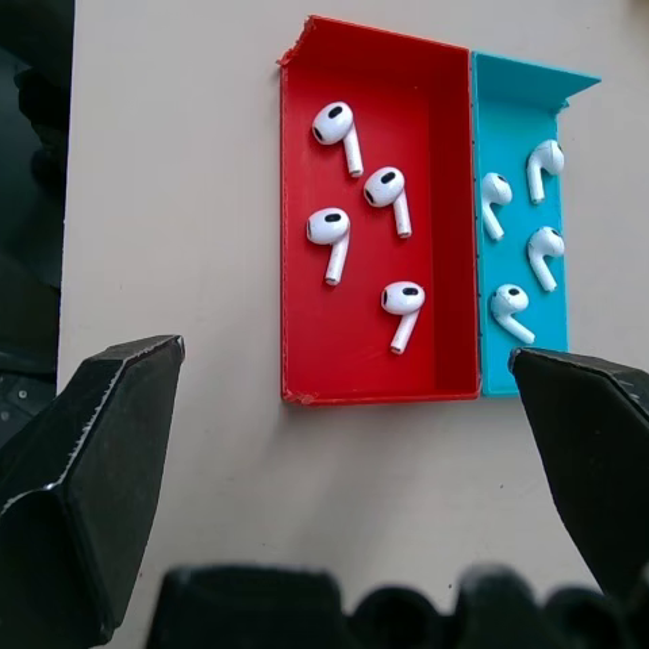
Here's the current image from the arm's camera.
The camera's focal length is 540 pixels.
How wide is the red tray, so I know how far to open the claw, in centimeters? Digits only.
7.8
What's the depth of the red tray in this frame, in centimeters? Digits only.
24.4
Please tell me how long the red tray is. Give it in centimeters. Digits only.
14.9
